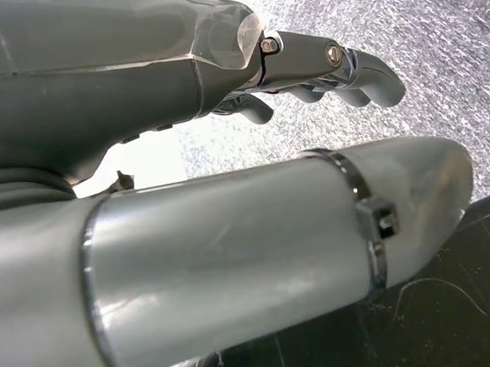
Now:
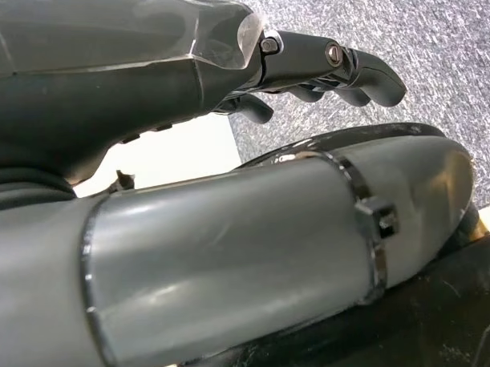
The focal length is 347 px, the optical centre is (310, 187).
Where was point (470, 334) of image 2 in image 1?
[390, 293]
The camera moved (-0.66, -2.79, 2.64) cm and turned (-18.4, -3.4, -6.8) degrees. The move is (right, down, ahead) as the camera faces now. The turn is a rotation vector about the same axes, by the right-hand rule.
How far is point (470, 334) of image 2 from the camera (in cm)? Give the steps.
Same point in image 1: (390, 293)
Lens distortion: small
With the camera's turn undone = (390, 293) rotated by (18.4, 3.4, 6.8) degrees = (401, 189)
Shift in y = 189 - 334 = -145 px
Pixels from centre = 189 - 187 = 2 px
Depth = (focal length * move down - pixels from centre * move ahead) / shift = (347 * (-2.79) - 2 * 2.64) / (-145) = (-968.13 - 5.28) / (-145) = -973.41 / (-145) = 6.7 cm
